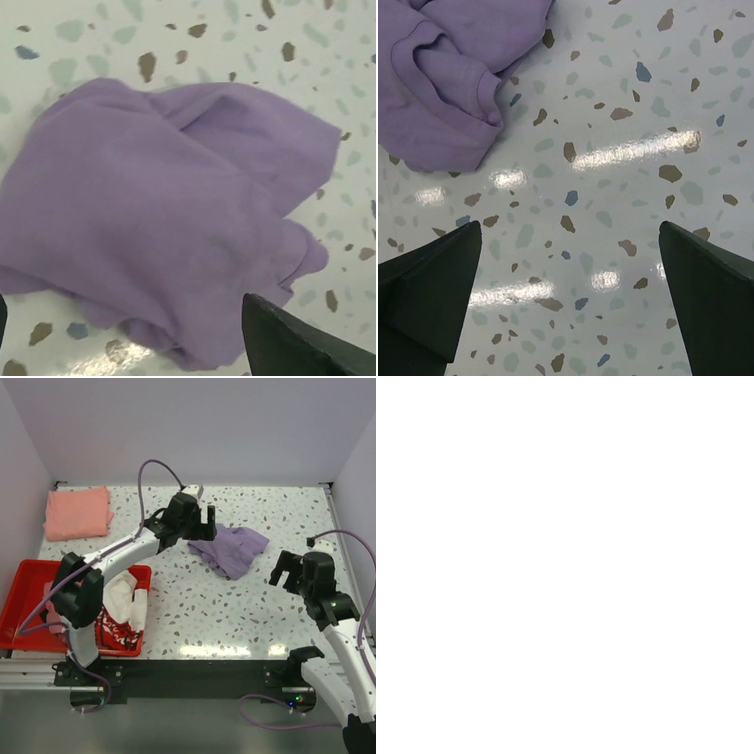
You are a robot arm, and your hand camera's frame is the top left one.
Query: How much left-right adjustment before the fingers are lined up with the crumpled lavender t-shirt seen at [157, 210]?
Result: In the left-right direction, the crumpled lavender t-shirt seen at [157, 210] is displaced from the claw by 1.6 centimeters to the right.
Query: How far ahead of the fingertips, along the gripper's axis, is the crumpled lavender t-shirt seen at [157, 210]?
Result: The forward distance from the fingertips along the gripper's pointing direction to the crumpled lavender t-shirt seen at [157, 210] is 8.1 centimeters.
